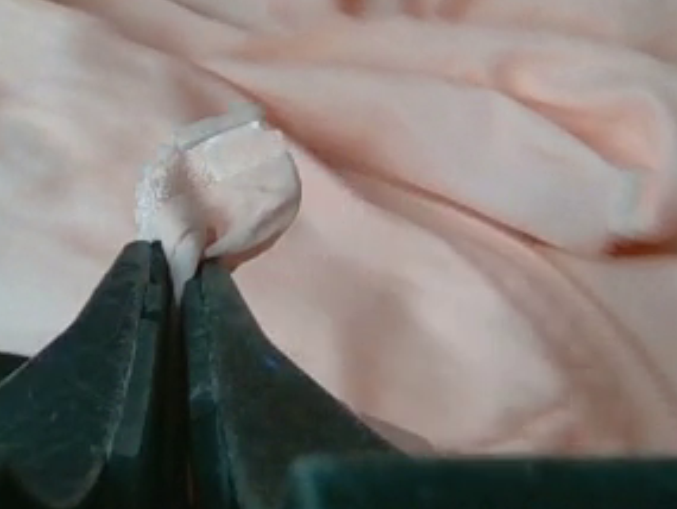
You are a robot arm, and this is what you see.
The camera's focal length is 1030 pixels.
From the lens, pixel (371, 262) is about 25 cm away.
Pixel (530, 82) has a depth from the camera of 25 cm.
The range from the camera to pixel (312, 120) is 27 cm.
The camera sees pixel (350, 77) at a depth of 27 cm.
